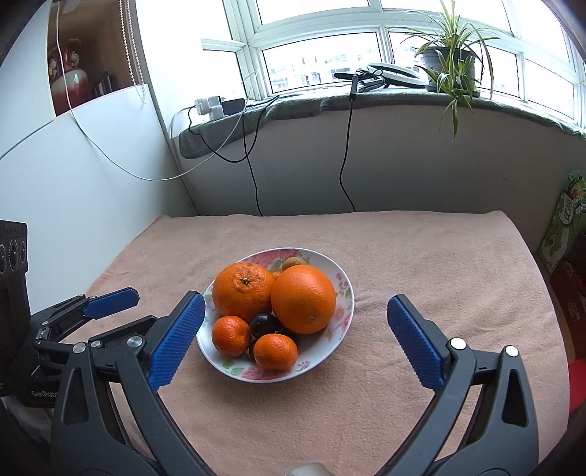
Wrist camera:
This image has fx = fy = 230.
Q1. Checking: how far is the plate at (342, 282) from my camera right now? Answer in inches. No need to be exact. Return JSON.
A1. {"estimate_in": 9}

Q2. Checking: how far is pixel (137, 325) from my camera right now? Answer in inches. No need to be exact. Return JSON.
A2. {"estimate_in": 4}

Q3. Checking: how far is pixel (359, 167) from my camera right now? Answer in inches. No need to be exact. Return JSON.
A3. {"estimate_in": 18}

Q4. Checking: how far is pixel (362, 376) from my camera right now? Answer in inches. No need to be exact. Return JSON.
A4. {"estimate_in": 7}

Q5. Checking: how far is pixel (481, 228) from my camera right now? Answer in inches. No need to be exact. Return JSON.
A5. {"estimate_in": 11}

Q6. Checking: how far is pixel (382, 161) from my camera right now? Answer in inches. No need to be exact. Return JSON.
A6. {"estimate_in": 17}

